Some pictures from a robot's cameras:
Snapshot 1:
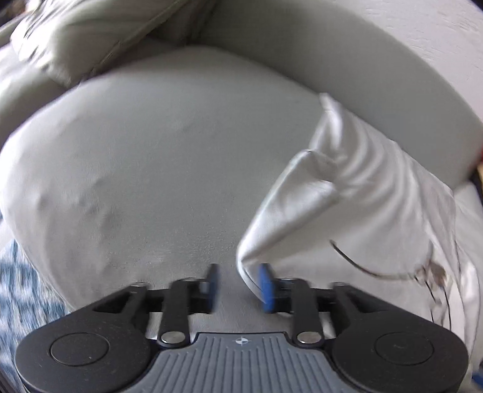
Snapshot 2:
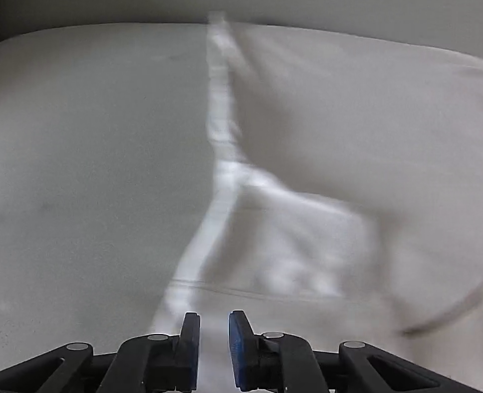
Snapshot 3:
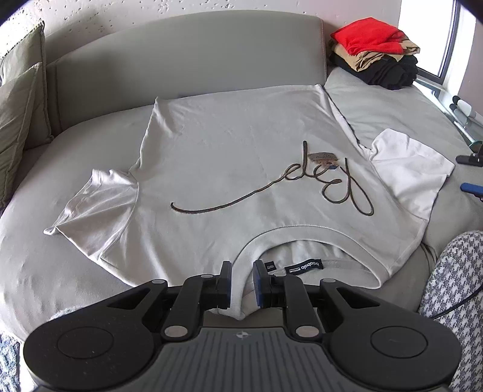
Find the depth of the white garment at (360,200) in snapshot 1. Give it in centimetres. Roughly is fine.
Looks like 30 cm.

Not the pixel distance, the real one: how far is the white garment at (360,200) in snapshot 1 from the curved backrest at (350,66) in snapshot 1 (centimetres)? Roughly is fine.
Close to 37 cm.

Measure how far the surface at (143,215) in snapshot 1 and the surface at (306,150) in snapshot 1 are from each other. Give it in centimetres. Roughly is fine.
Estimated: 24 cm.

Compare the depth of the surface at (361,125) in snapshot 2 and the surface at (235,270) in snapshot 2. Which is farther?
Looks like the surface at (361,125) in snapshot 2.

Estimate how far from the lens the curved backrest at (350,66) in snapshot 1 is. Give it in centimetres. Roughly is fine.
Roughly 45 cm.

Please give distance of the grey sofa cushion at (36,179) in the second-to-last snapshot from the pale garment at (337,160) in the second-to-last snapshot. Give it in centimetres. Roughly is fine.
Close to 22 cm.

